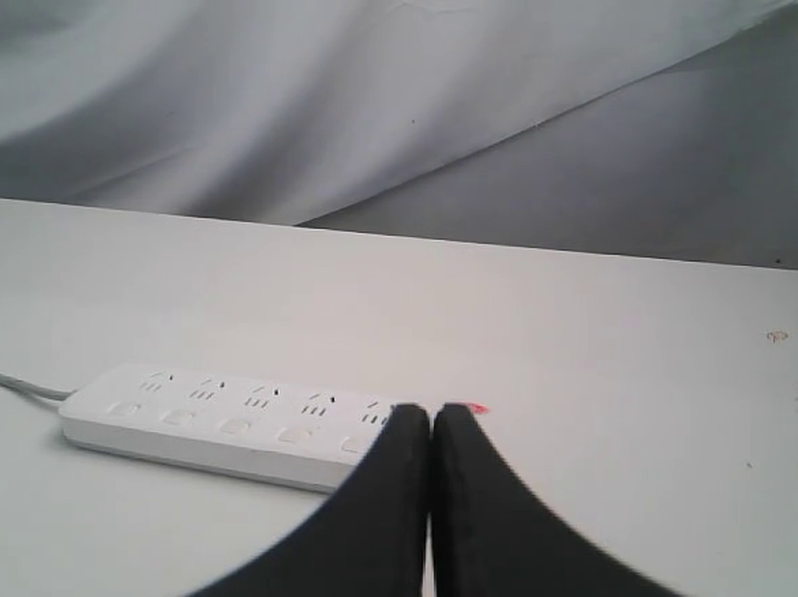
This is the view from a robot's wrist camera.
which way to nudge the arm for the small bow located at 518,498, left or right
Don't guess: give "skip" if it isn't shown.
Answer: skip
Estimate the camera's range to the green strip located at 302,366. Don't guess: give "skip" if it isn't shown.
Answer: skip
